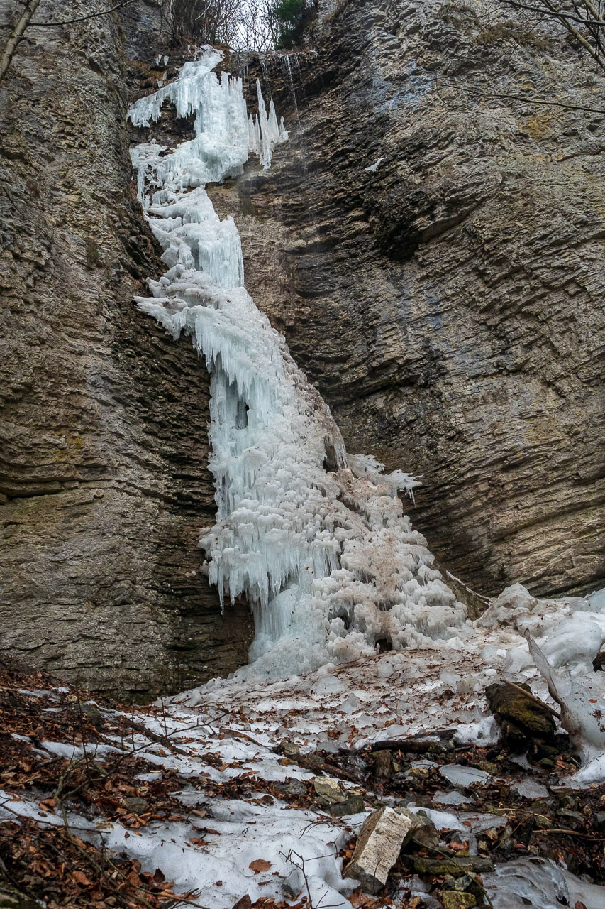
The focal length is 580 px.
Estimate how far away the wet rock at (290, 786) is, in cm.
325.4
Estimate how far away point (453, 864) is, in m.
2.432
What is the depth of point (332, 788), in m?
3.242
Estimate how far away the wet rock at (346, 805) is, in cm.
295.1
